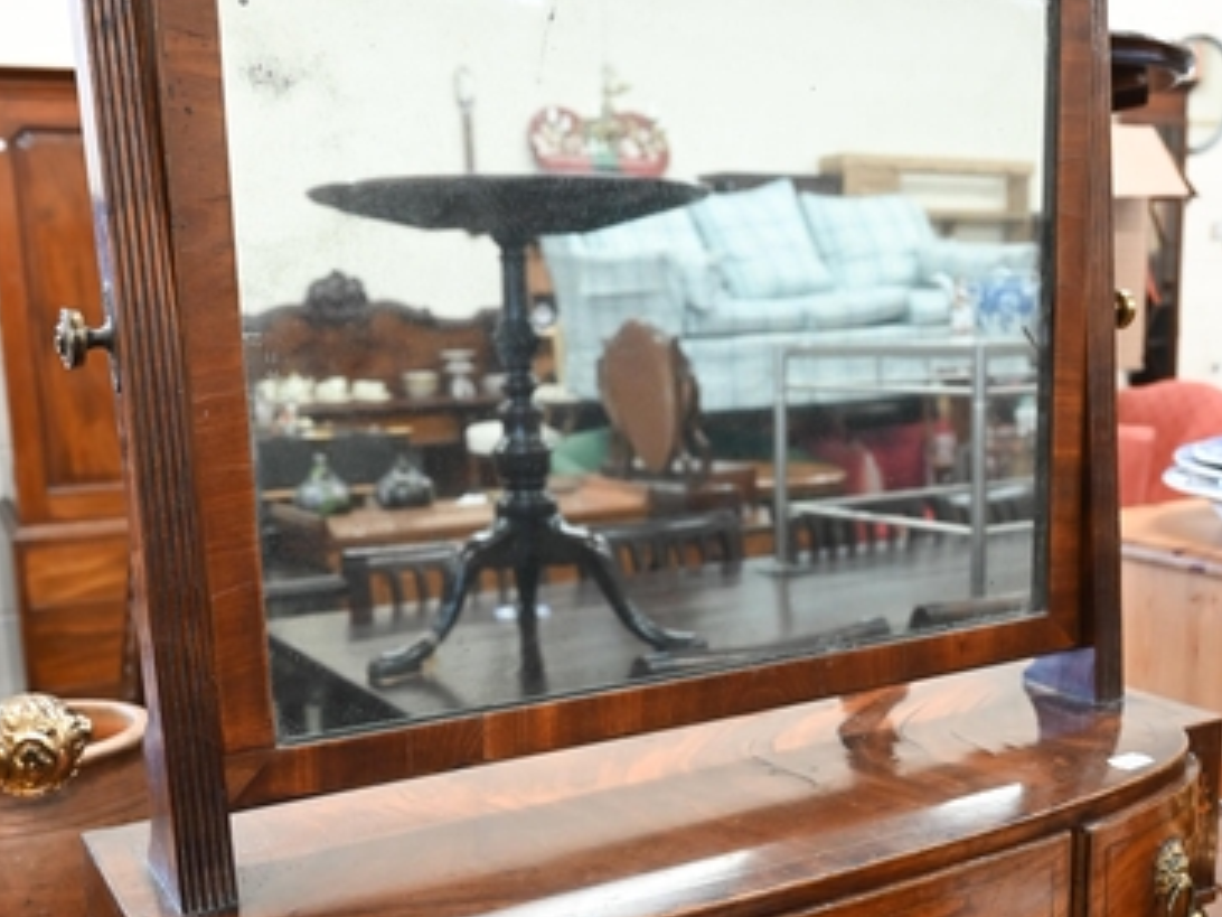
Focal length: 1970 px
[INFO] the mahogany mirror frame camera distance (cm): 82
